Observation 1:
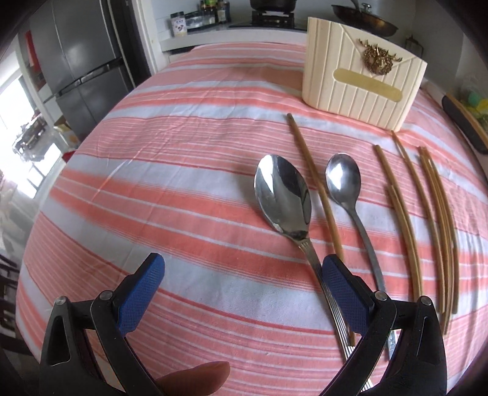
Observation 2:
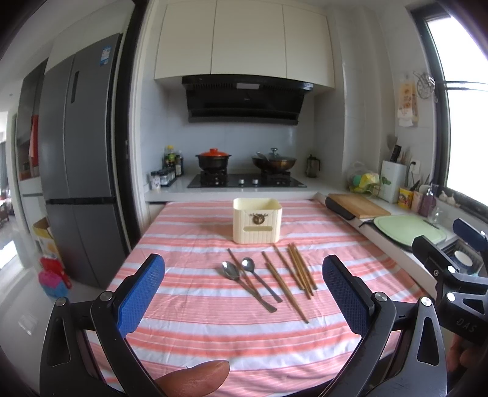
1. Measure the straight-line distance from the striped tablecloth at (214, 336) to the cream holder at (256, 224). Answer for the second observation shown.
15.1 inches
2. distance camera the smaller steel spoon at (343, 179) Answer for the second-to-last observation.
5.3 inches
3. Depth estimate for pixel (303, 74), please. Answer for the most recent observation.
40.7 inches
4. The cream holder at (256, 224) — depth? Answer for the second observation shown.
24.2 inches
